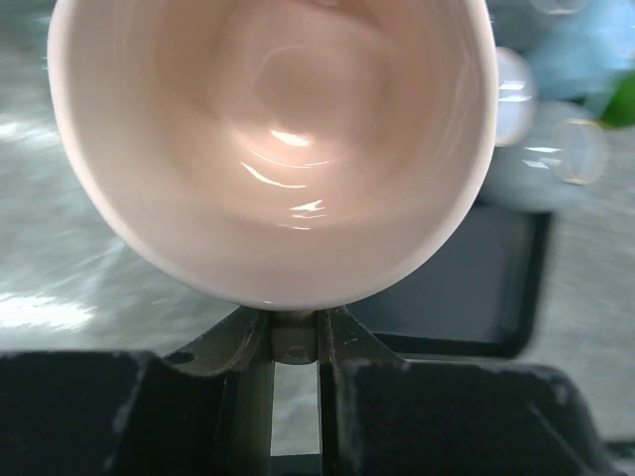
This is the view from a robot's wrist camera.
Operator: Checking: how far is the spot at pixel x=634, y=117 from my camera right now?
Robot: approx. 37.3 cm
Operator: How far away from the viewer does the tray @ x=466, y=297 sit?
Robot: approx. 38.3 cm
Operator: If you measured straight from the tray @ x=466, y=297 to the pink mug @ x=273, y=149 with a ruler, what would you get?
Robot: approx. 30.8 cm
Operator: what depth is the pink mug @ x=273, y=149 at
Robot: approx. 13.9 cm
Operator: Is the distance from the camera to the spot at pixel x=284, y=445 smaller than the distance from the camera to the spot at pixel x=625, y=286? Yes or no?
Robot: yes
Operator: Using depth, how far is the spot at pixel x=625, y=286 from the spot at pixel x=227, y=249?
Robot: approx. 56.2 cm
